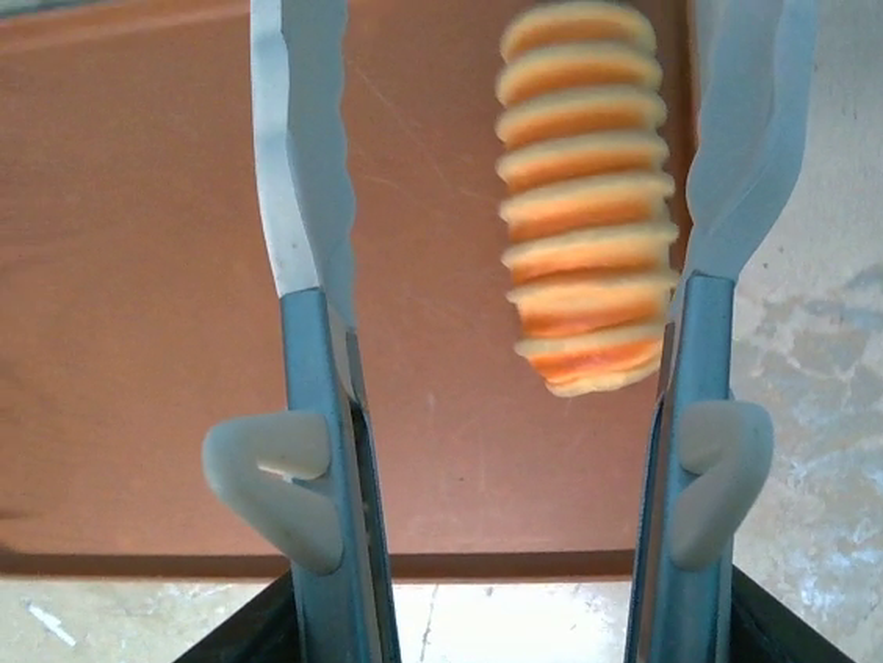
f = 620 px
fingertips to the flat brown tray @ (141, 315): 0.27 metres
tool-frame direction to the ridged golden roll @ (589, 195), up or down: up
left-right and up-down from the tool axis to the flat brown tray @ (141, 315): left: 0.18 metres, then down: 0.04 metres
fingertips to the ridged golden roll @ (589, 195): 0.16 metres
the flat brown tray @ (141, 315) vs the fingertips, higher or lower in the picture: higher
